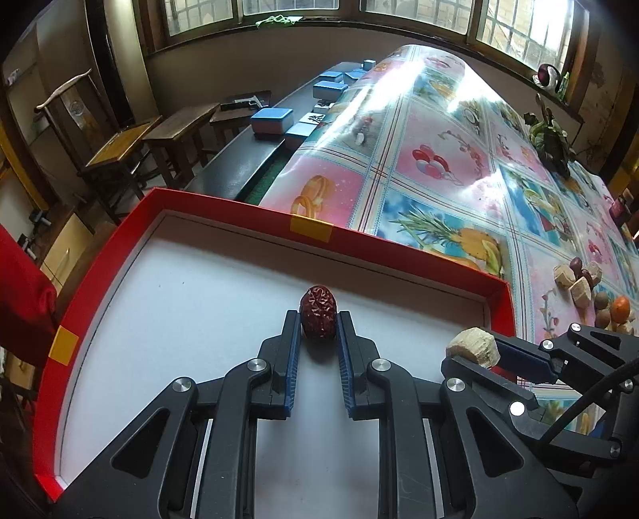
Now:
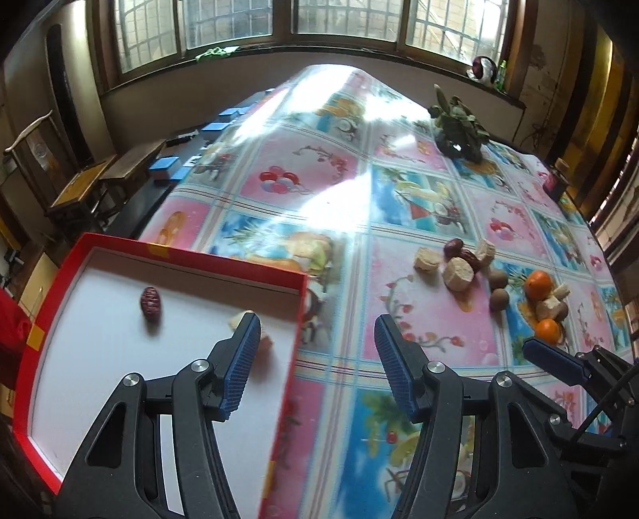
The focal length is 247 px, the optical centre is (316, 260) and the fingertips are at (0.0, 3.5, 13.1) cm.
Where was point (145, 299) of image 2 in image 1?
[315, 305]
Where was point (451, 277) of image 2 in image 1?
[580, 295]
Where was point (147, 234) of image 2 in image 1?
[274, 200]
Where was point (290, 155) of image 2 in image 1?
[436, 136]
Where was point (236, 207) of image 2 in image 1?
[395, 184]
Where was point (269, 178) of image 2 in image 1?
[422, 158]
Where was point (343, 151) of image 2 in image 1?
[476, 144]
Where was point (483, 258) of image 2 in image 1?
[594, 280]
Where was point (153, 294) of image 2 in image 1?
[330, 297]
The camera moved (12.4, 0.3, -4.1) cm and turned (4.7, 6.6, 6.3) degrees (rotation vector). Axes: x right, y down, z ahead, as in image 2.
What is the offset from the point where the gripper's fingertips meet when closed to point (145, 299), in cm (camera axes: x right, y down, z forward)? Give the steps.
In image 1: (315, 305)
Lens distortion: too large to triangulate
Estimated depth ~ 15.8 cm
Right of the camera ~ -13.5 cm
Down from the camera ~ 3.0 cm
Offset = (right, down, depth) - fingertips = (-13.5, 3.0, 15.8) - (0.0, 3.5, 13.1) = (-13.5, -0.5, 2.7) cm
Between the fingers? no
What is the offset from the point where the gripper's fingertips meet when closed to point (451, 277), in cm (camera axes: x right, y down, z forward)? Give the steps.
In image 1: (580, 295)
Lens distortion: too large to triangulate
Estimated depth ~ 20.0 cm
Right of the camera ~ 12.3 cm
Down from the camera ~ 1.5 cm
Offset = (right, down, depth) - fingertips = (12.3, 1.5, 20.0) - (0.0, 3.5, 13.1) = (12.3, -2.0, 6.9) cm
Between the fingers? no
